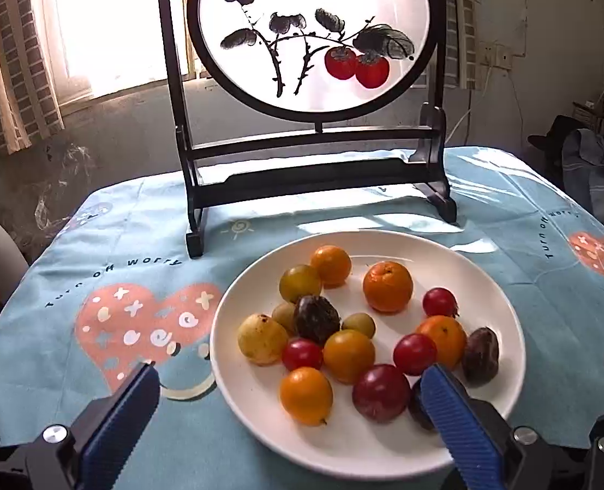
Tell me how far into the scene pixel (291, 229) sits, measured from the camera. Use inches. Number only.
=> 16.1
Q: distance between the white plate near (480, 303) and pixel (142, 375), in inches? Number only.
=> 11.3
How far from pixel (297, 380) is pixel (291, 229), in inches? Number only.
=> 9.0
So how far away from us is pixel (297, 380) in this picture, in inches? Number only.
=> 8.1
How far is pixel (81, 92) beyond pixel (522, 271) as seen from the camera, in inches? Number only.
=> 19.6
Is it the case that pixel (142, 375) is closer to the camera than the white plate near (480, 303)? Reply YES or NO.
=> YES.
